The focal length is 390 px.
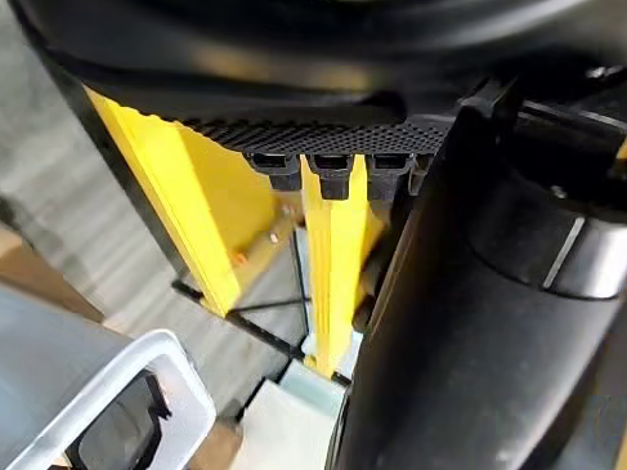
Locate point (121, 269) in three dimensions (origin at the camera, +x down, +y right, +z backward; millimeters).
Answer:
(90, -489, -1095)

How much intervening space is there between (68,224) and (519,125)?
3.267 feet

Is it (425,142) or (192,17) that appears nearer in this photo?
(192,17)

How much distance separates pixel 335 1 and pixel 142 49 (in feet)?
0.088

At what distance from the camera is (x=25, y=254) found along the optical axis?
624 mm

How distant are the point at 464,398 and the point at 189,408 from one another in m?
0.809

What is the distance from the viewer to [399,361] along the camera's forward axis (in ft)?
0.215

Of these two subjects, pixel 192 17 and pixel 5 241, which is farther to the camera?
pixel 5 241

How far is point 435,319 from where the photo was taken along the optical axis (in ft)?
0.194

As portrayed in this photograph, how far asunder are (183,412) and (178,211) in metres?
0.392

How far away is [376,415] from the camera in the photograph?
0.237 feet

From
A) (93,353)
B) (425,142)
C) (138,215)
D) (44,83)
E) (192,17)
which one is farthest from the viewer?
(138,215)

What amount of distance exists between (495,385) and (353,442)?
3.6 cm

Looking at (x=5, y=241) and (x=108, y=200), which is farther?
(x=108, y=200)

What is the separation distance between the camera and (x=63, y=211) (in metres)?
0.864

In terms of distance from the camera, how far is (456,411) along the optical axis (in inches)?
2.45

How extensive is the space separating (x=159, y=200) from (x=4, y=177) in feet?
0.774

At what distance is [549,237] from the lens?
0.048 meters

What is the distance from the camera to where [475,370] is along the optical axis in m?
0.059

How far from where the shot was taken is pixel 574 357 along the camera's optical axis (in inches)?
2.17

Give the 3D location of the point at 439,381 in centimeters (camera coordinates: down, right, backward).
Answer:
(2.4, 2.1, -6.1)

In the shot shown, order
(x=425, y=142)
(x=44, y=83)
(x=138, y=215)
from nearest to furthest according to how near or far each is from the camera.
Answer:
1. (x=425, y=142)
2. (x=44, y=83)
3. (x=138, y=215)

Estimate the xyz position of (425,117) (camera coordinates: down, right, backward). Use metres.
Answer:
(-0.019, 0.019, -0.062)
